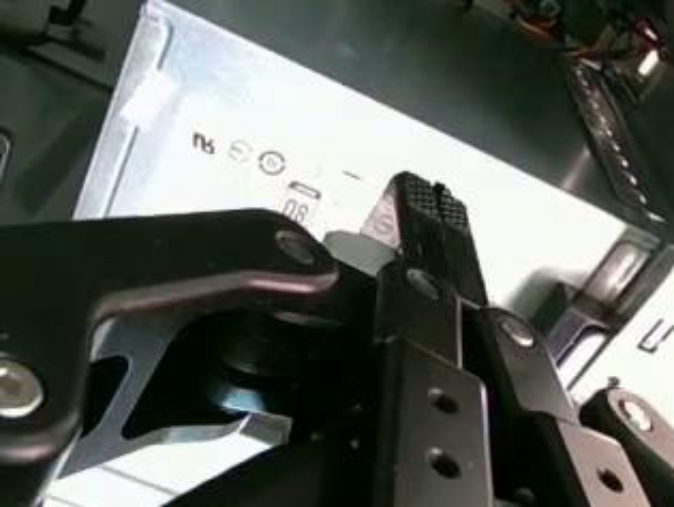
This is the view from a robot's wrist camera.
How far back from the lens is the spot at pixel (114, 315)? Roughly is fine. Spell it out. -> Eighty-nine millimetres
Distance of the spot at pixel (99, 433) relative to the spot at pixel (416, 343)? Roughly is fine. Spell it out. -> Forty millimetres
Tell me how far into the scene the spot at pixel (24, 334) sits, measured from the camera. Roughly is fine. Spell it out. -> Seventy-nine millimetres
